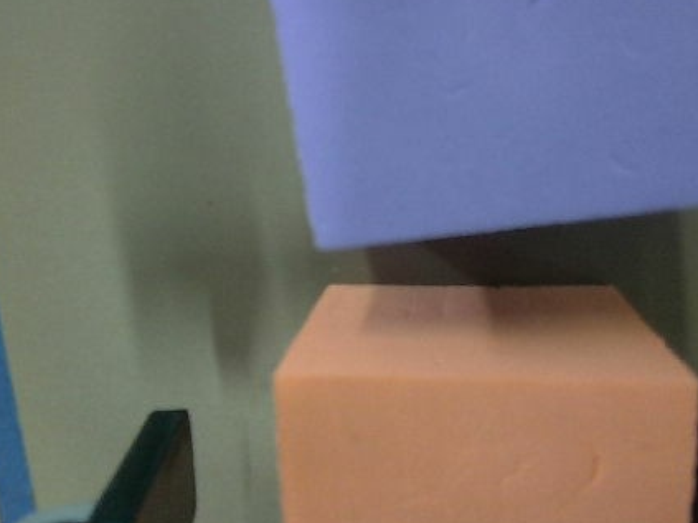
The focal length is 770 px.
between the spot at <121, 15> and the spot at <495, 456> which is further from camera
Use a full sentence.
Between the spot at <121, 15> and the spot at <495, 456>, the one lying at greater depth is the spot at <121, 15>.
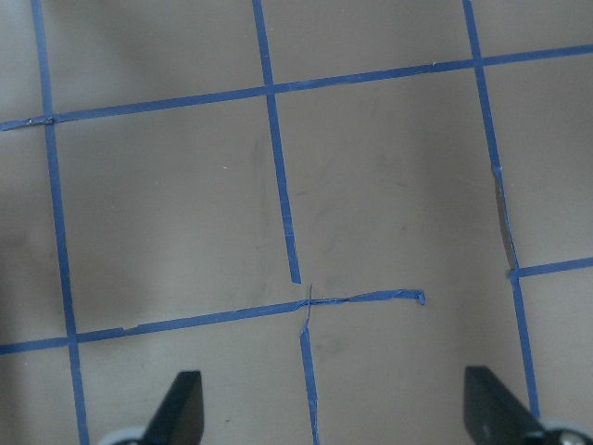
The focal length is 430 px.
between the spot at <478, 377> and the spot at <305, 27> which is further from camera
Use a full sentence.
Between the spot at <478, 377> and the spot at <305, 27>, the one lying at greater depth is the spot at <305, 27>.
